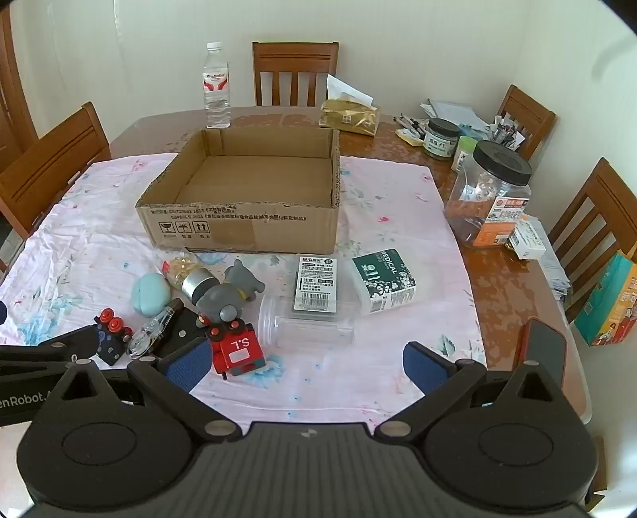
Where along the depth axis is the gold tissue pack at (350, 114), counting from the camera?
~59.1 centimeters
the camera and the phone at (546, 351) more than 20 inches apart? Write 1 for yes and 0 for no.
0
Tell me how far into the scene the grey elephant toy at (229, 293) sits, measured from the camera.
~28.2 centimeters
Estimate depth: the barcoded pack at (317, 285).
~33.4 centimeters
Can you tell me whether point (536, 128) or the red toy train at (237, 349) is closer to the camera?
the red toy train at (237, 349)
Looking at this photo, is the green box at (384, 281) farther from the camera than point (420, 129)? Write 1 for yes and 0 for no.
0
